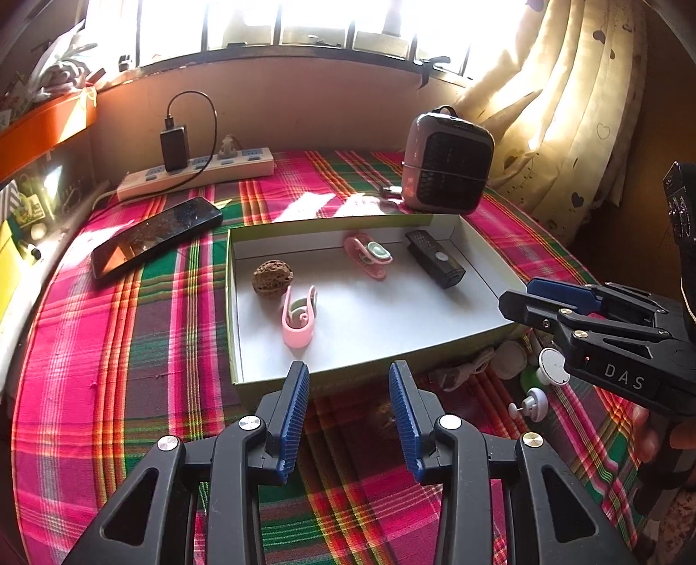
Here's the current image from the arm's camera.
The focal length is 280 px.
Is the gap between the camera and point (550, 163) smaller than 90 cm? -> yes
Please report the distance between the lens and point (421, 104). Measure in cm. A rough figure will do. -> 51 cm or so.
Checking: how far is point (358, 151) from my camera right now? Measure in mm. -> Roughly 533 mm.
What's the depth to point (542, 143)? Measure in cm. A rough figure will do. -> About 57 cm from the camera.
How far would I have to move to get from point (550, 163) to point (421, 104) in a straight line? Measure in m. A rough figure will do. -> About 0.40 m apart.
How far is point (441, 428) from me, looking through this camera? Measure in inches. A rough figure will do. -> That's 3 in.
